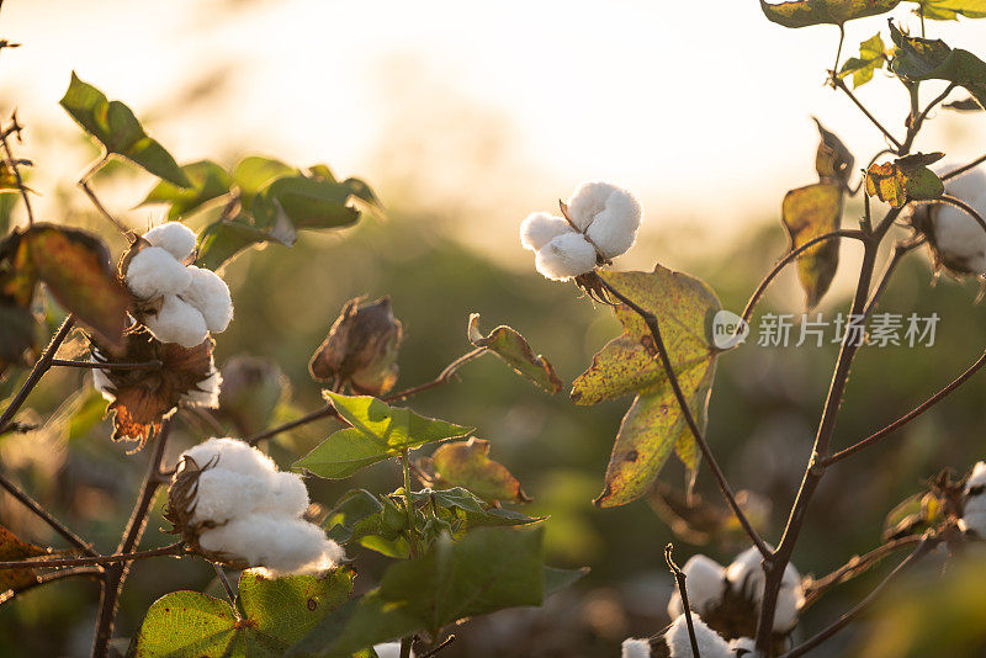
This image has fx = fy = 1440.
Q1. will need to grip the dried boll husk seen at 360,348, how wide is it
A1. 3.3 centimeters

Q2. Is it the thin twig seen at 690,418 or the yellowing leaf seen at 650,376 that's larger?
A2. The thin twig

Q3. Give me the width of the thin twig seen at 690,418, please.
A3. 0.3 centimeters

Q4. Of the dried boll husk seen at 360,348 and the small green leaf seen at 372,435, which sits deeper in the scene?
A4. The dried boll husk

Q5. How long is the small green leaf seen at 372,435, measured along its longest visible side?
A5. 6.1 centimeters

